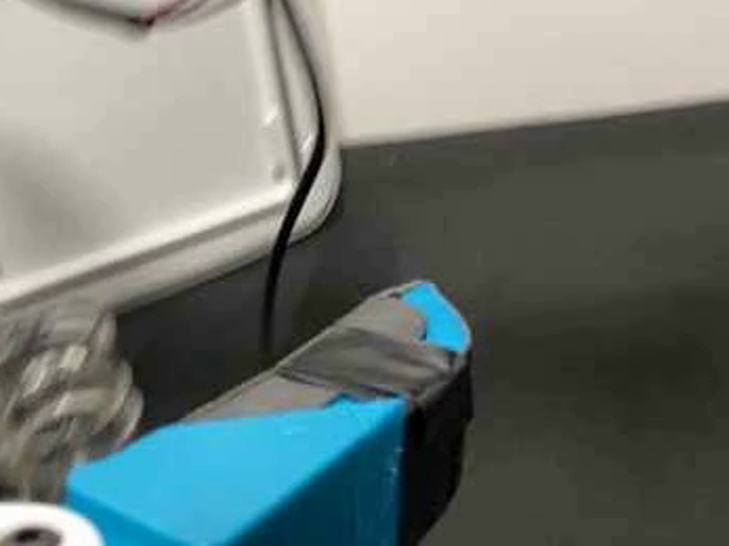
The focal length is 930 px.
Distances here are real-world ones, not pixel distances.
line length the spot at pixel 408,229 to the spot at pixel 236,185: 108 mm.
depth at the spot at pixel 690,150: 609 mm.
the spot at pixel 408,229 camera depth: 572 mm.
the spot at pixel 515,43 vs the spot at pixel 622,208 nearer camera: The spot at pixel 622,208.
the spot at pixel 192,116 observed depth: 537 mm.
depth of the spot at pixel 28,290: 513 mm.
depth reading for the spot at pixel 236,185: 566 mm.
